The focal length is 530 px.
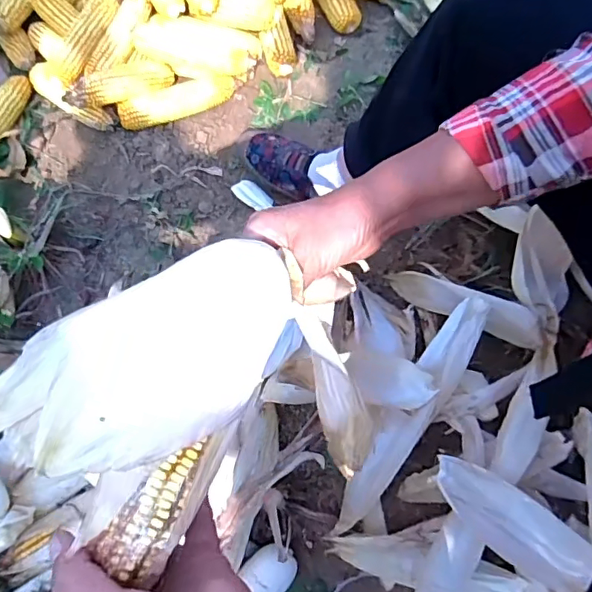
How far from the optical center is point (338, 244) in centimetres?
35.7

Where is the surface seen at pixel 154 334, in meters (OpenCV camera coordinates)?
(-0.082, 0.022, 0.302)

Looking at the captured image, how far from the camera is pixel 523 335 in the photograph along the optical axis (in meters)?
0.734

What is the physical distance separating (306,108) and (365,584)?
705 mm

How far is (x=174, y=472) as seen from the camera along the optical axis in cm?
28.4

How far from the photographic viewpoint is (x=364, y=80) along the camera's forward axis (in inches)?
34.74

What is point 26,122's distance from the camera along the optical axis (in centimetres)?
86.6

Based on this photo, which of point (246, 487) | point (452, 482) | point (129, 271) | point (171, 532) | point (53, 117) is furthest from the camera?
point (53, 117)

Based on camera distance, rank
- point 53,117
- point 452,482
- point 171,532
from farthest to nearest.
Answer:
point 53,117 → point 452,482 → point 171,532

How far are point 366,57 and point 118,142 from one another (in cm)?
45.2

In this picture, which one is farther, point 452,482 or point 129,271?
point 129,271

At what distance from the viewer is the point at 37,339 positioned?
1.013 ft

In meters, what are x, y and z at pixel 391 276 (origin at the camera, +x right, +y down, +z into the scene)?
(0.135, -0.030, 0.774)

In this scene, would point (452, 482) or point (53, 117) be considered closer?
point (452, 482)

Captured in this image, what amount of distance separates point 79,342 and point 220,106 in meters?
0.682

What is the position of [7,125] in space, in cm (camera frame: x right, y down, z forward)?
(-50.6, -29.9, 86.7)

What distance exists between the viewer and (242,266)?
1.096 feet

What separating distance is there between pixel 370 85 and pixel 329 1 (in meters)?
0.172

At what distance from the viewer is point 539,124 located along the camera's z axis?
1.127 ft

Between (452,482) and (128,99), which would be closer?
(452,482)

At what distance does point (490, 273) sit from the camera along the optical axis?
2.515ft

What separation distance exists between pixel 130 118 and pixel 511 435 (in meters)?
0.723

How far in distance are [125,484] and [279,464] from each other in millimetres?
324
